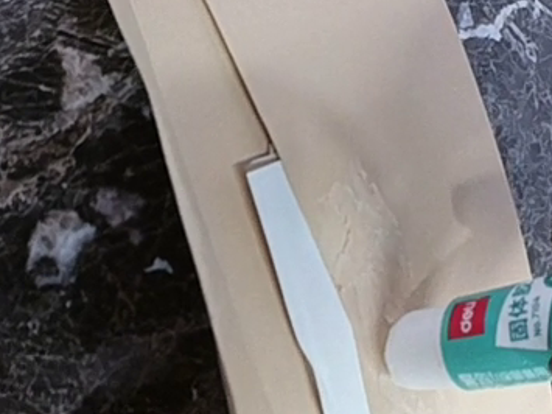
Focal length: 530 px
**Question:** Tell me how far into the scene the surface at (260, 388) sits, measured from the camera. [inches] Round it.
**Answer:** 5 inches or so.

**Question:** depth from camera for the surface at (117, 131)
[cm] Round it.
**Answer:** The surface at (117, 131) sits about 11 centimeters away.

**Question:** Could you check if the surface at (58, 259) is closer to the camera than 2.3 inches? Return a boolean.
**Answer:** False

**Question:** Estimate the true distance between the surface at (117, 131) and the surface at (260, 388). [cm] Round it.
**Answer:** Just about 7 centimeters.

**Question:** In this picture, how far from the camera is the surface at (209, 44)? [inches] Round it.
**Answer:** It's 5 inches away.

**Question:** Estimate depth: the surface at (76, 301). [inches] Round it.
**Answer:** I'd say 4 inches.

